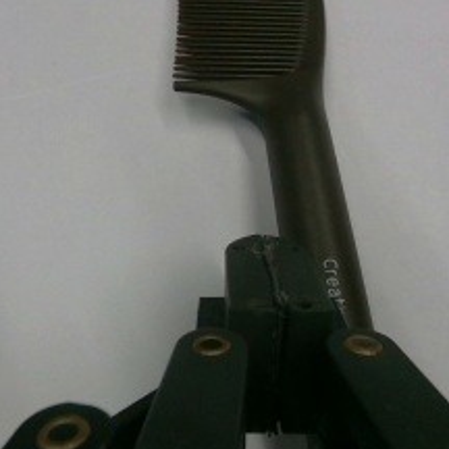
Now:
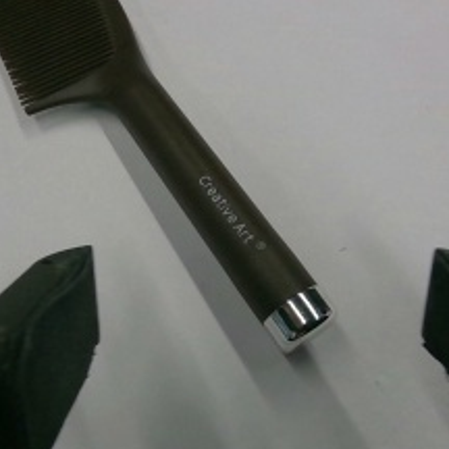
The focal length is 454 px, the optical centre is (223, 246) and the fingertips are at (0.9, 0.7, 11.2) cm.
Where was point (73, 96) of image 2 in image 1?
[231, 94]
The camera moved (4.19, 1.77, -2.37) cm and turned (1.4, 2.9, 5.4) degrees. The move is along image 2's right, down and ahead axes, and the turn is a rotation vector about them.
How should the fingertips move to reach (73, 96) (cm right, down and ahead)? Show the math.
Same point in image 1: (231, 94)
Lens distortion: small
Without the rotation = (231, 94) rotated by (-1.4, -2.9, -5.4) degrees = (194, 107)
Disparity in x = 194 - 73 = 121 px
Pixels from centre = 194 - 223 = -29 px
Depth = (focal length × move right - pixels from centre × move ahead) / disparity = (454 × 4.19 - (-29) × (-2.37)) / 121 = (1902.26 - 68.73) / 121 = 1833.53 / 121 = 15.2 cm
Right of the camera = (x - centre x) × depth / focal length = (73 - 223) × 15.2 / 454 = -5.0 cm
Down from the camera = (y - centre y) × depth / focal length = (96 - 246) × 15.2 / 454 = -5.0 cm
Offset = (right, down, depth) - fingertips = (-5.0, -5.0, 15.2) - (0.9, 0.7, 11.2) = (-5.9, -5.7, 4.0) cm
Between the fingers? no
